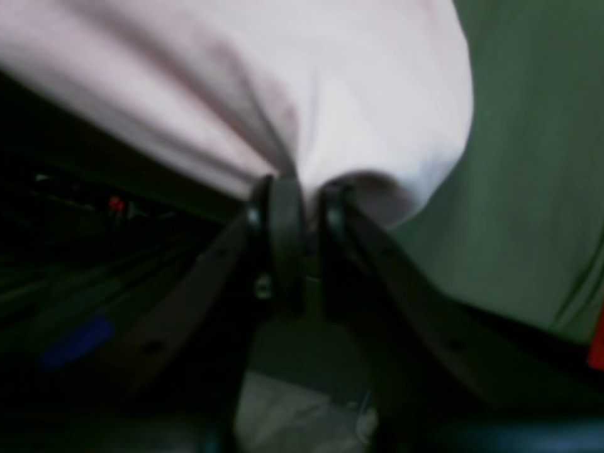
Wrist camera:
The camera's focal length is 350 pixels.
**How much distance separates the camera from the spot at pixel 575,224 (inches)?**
I'd estimate 7.3 in.

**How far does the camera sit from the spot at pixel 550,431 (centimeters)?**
3.8 cm or so.

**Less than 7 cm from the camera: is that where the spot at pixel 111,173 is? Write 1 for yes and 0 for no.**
0

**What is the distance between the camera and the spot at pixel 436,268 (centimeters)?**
Approximately 18.4 cm.

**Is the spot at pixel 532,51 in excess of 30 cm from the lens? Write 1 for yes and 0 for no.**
0

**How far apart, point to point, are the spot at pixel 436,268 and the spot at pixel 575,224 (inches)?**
That's roughly 3.2 in.

